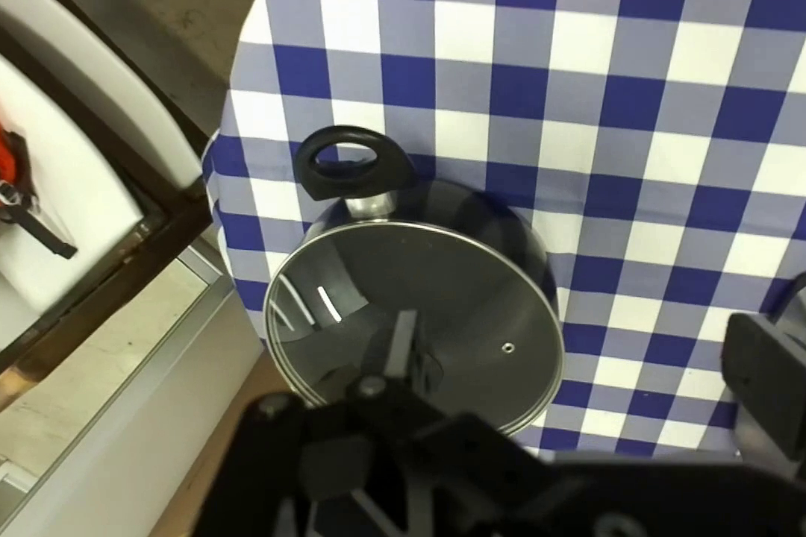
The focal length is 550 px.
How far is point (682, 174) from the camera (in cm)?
44.3
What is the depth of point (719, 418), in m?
0.587
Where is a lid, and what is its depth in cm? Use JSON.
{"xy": [386, 278], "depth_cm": 52.7}
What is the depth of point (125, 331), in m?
1.763
